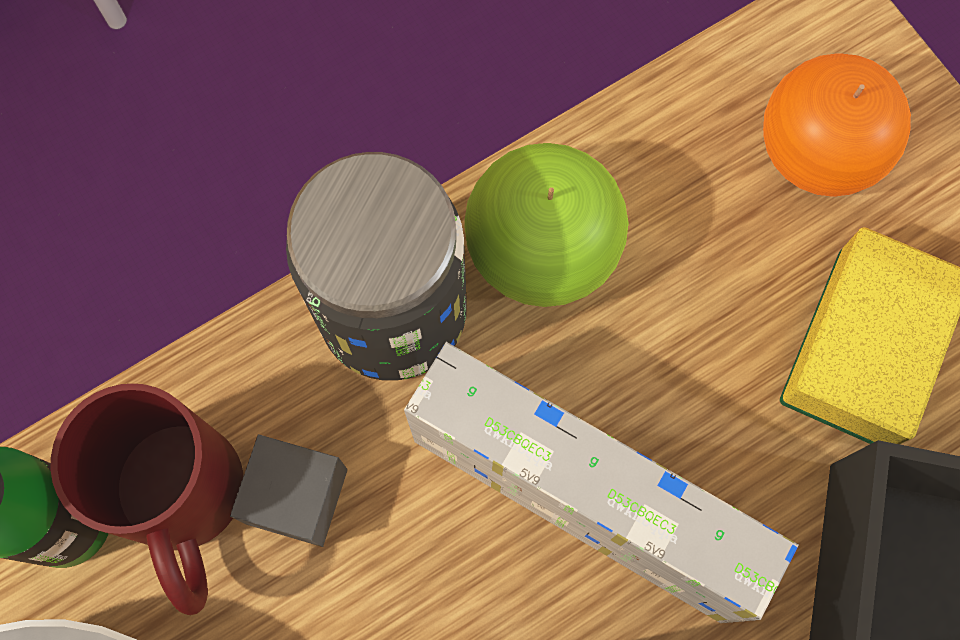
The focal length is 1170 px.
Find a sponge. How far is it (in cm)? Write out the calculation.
Location: (876, 340)
Endpoints: (842, 430), (915, 248)
Size in the image = √((915 - 842)² + (430 - 248)²) = 196 px
True size ≈ 10.0 cm
Distance from the camera = focal length · true size / size in the image = 1170 · 10.0 / 196 = 59.7 cm
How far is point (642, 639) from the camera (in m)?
0.579
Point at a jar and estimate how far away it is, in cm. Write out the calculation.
Location: (379, 263)
Endpoints: (306, 304), (461, 224)
Size in the image = √((461 - 306)² + (304 - 224)²) = 174 px
True size ≈ 7.7 cm
Distance from the camera = focal length · true size / size in the image = 1170 · 7.7 / 174 = 51.8 cm
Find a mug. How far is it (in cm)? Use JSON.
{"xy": [143, 474], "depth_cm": 59.7}
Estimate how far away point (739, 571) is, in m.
0.502
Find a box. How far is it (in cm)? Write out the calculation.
Location: (598, 489)
Endpoints: (418, 387), (774, 592)
Size in the image = √((774 - 418)² + (592 - 387)²) = 411 px
True size ≈ 17.8 cm
Distance from the camera = focal length · true size / size in the image = 1170 · 17.8 / 411 = 50.7 cm
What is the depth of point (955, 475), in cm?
54.0
